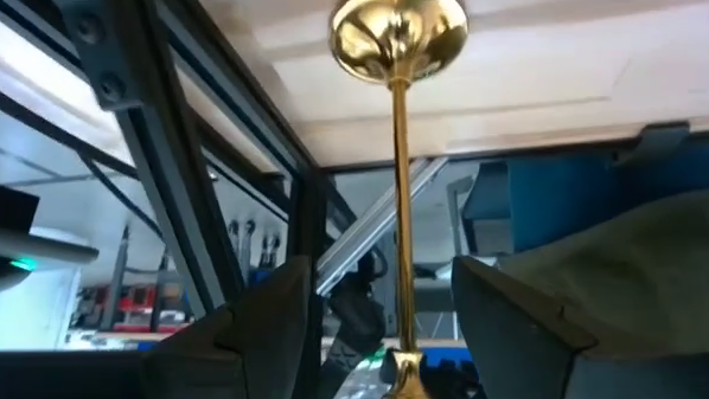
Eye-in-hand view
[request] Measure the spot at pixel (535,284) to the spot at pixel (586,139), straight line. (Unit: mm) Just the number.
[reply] 445
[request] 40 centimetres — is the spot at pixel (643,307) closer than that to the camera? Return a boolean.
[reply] False
